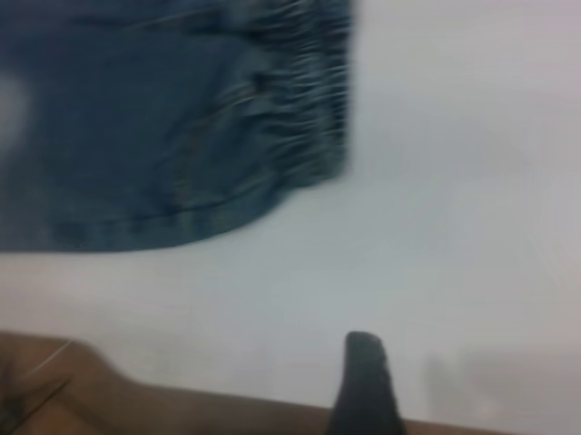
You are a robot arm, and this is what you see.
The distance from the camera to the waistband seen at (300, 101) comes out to 15.5 inches.
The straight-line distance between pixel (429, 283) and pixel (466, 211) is 2.1 inches.
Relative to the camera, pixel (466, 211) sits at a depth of 14.6 inches.
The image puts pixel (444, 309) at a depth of 14.2 inches.
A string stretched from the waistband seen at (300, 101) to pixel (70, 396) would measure 10.7 inches.
